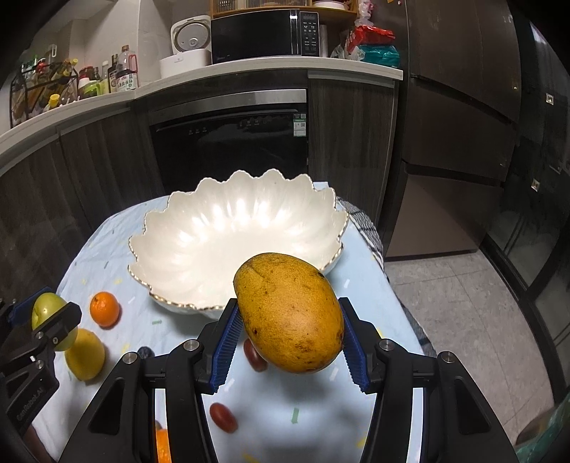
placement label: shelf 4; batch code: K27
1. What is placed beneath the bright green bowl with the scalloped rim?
The bowl with the scalloped rim is white or cream rather than bright green, and it rests on a light-coloured tabletop.
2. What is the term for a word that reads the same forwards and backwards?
Such a word is called a palindrome.
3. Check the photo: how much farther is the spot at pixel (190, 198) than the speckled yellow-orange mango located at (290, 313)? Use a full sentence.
From the viewpoint, the spot at pixel (190, 198) is farther than the speckled yellow-orange mango located at (290, 313) by approximately 25.3 centimetres.
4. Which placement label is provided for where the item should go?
The label is shelf 4.
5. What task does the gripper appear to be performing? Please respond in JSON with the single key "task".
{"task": "moving a yellow-orange fruit with a bowl nearby on the table"}
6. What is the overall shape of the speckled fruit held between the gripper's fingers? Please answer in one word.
Oval
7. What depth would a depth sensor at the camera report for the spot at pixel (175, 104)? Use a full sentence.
In camera coordinates, the spot at pixel (175, 104) has a depth of 58.2 centimetres.
